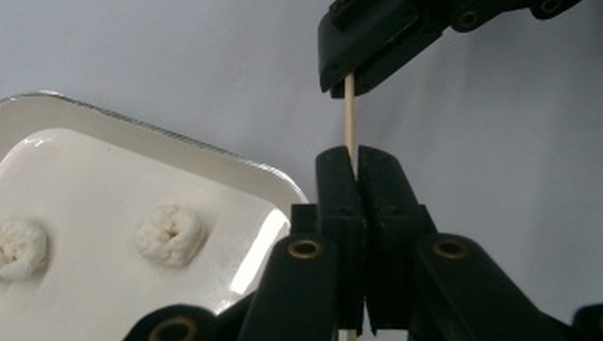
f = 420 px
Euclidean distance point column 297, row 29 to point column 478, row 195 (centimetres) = 11
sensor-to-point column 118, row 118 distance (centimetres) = 16
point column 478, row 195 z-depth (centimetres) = 16
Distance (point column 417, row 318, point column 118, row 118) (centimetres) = 14
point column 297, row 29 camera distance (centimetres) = 20
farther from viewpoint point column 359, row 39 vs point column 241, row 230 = point column 241, row 230
